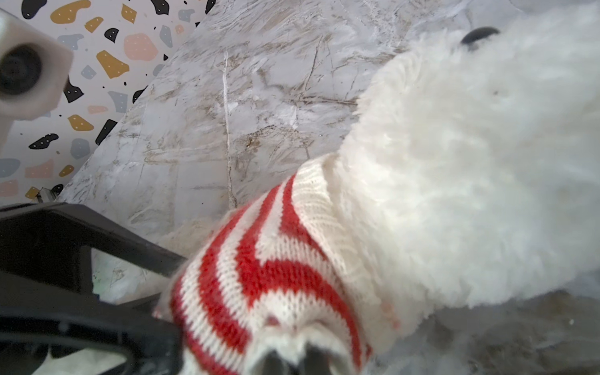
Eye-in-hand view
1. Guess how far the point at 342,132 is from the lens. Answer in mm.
~274 millimeters
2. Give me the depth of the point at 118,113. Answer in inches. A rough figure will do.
~21 inches
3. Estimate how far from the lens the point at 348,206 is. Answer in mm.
~112 millimeters
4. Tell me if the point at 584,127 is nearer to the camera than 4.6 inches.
yes
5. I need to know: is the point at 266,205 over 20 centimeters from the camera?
no
